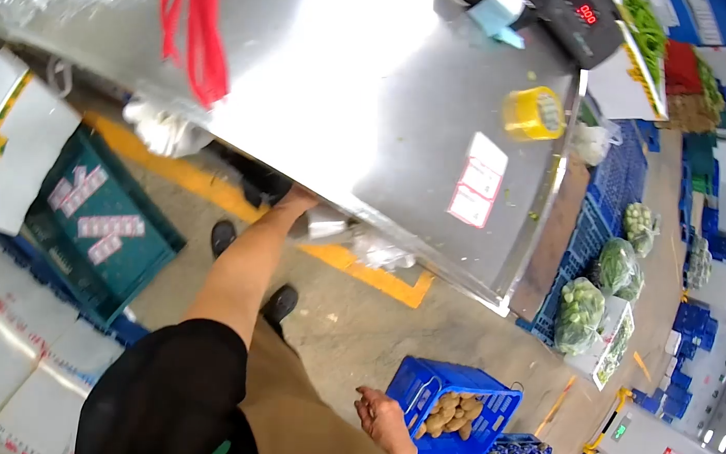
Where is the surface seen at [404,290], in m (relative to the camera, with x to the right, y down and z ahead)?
(0.190, 0.283, 1.410)

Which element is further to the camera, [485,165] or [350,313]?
[350,313]

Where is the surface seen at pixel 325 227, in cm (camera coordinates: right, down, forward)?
(-7.2, 0.1, 60.7)

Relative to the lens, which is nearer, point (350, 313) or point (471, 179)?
point (471, 179)

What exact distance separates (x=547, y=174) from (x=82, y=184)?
146.9 cm

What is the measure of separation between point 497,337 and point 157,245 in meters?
1.856

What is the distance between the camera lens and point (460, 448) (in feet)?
4.576

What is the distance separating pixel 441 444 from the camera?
1.406 metres

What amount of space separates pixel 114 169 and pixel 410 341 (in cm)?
149.8

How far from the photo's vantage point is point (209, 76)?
0.337 metres

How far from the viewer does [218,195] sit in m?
1.111

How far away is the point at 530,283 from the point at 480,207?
1.852 ft

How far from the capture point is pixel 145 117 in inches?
17.14

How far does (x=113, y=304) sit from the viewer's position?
90.5 centimetres

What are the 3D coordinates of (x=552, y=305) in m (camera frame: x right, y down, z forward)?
(1.197, 0.456, 1.686)

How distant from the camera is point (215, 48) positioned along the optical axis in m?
0.335

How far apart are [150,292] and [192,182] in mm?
487

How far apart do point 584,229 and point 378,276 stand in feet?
4.750

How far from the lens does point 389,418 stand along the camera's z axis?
43.9 centimetres

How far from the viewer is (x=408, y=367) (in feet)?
4.683
